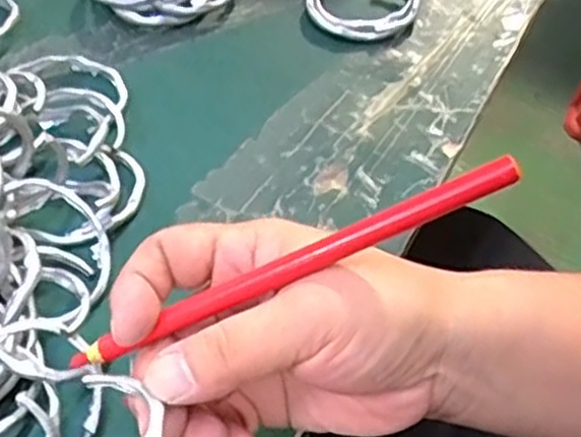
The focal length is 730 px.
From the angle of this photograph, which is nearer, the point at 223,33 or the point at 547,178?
the point at 223,33

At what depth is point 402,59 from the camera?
0.41 m

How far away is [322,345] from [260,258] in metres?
0.04

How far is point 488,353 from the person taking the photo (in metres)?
0.25

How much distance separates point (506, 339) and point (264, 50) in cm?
23.5

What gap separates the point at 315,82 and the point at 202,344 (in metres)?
0.21

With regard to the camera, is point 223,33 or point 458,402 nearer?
point 458,402

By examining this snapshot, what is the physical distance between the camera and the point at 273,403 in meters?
0.27

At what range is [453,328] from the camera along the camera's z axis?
243 millimetres

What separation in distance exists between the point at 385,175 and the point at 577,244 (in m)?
0.97

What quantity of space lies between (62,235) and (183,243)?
0.358ft

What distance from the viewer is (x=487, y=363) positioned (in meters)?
0.25

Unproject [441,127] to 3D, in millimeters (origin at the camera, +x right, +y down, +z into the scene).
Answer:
(81, -49, 389)

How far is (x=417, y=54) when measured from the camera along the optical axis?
1.370 feet

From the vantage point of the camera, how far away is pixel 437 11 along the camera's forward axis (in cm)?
43.7

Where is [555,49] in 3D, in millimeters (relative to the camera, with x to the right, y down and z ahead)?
(539, -345, 1468)

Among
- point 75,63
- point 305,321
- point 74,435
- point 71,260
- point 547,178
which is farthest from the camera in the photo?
point 547,178

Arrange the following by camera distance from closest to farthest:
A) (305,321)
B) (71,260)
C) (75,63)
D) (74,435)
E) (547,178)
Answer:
(305,321), (74,435), (71,260), (75,63), (547,178)

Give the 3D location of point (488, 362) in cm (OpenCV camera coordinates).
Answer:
(6.8, 5.0, 25.1)

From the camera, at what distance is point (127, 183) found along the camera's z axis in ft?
1.20

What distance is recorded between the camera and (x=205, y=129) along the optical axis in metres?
0.39

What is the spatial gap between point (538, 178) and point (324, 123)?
97.4 cm

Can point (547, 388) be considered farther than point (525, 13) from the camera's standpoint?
No
